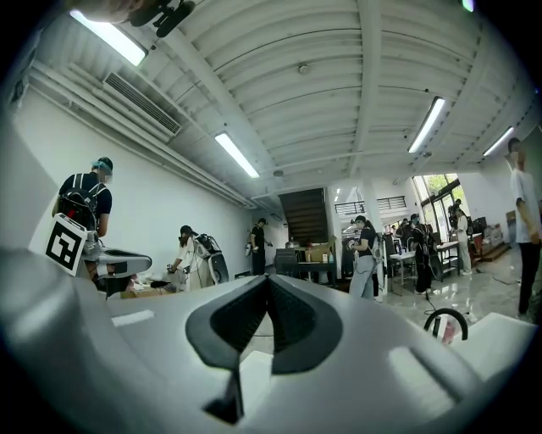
> Can you tell how far the surface at (245,168) is from the camera?
A: 2.10 meters
B: 6.77 meters
C: 4.58 meters
D: 3.10 meters
A: 2.10 meters
> How far is the surface at (152,181) from the surface at (213,214)?
A: 0.87 meters
B: 4.59 meters
C: 1.51 meters
D: 2.63 meters
C: 1.51 meters
> The surface at (180,117) nearer to the lens than the surface at (367,188)?
A: Yes
B: No
A: Yes
